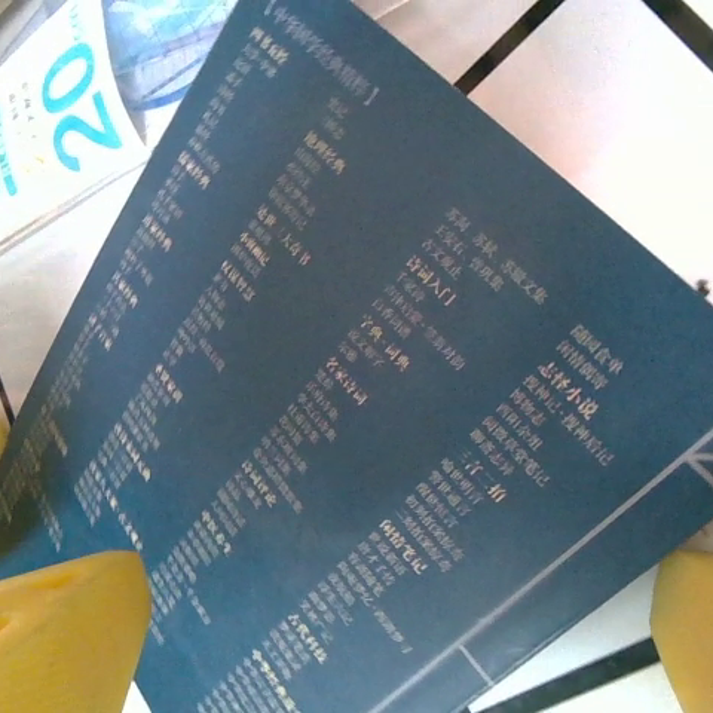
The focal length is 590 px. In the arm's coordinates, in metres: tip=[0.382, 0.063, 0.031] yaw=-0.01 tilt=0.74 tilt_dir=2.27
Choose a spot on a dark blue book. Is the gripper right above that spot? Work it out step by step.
Dark blue book: at (391, 407)
Going straight down, the gripper lands at: (432, 563)
Error right in the image ≈ -0.005 m
Error up in the image ≈ 0.027 m
Image right, in the arm's axes = (cos(yaw), sin(yaw)) = (cos(-0.01), sin(-0.01)) = (1.000, -0.010)
Image up, in the arm's axes = (-sin(yaw), cos(yaw)) = (0.010, 1.000)
Move = error right * image right + error up * image up = -0.005 * (1.000, -0.010) + 0.027 * (0.010, 1.000) = (-0.005, 0.027) m
Target = tip + move = (0.382, 0.063) + (-0.005, 0.027) = (0.377, 0.090) m
Distance to move = sqrt((-0.005)^2 + 0.027^2) = 0.027 m
Lined up (within 0.02 m)? 0.027 >= 0.02, so no
